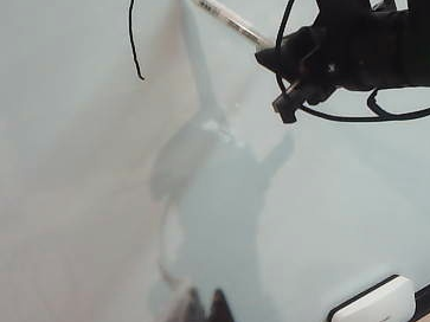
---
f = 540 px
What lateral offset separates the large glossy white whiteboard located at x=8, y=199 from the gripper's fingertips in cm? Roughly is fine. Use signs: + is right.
-21

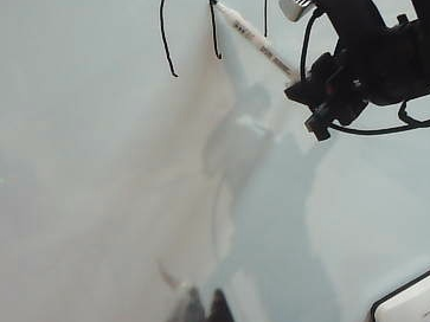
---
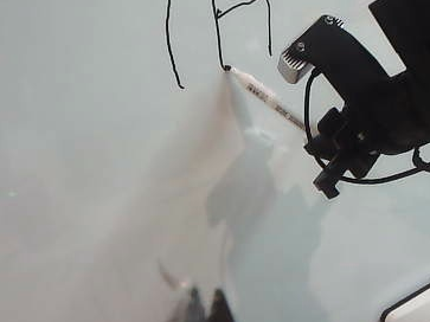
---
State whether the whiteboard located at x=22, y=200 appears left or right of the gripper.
left

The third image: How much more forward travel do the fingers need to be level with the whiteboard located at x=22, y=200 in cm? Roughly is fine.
31

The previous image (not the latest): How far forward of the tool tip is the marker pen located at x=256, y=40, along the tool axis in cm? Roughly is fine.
42

